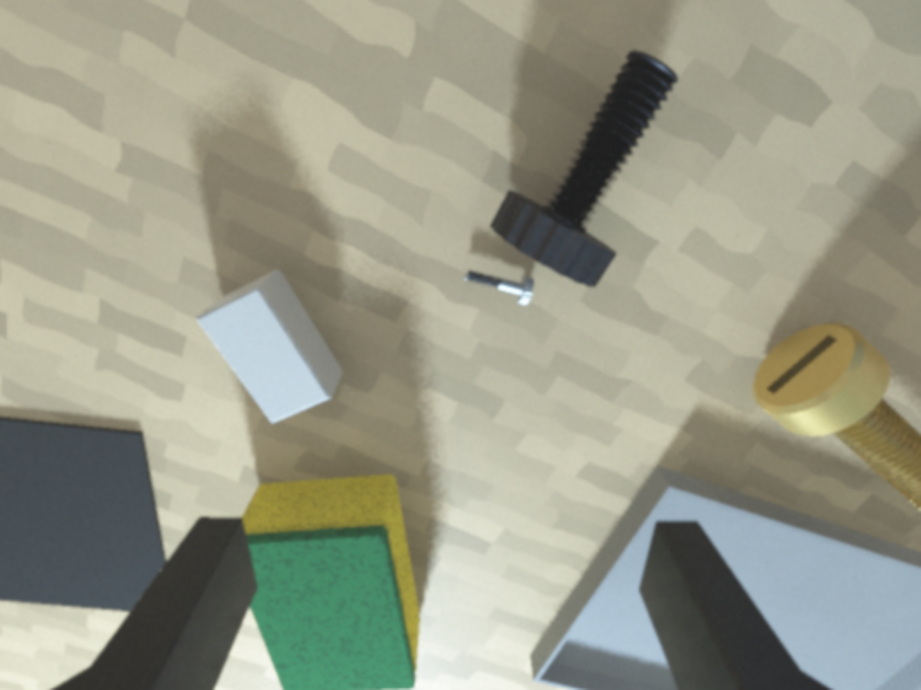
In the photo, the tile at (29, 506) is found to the left of the gripper.
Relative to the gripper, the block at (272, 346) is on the left.
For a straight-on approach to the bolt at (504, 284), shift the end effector 1.9 cm to the right and 3.1 cm up.
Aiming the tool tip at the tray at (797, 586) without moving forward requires 16.9 cm to the right and 11.8 cm down.
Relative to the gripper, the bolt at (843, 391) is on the right.
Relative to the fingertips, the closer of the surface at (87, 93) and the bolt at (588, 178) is the bolt at (588, 178).
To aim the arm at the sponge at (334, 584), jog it 4.6 cm to the left and 7.9 cm down.
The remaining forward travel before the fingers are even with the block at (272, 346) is 8.2 cm.
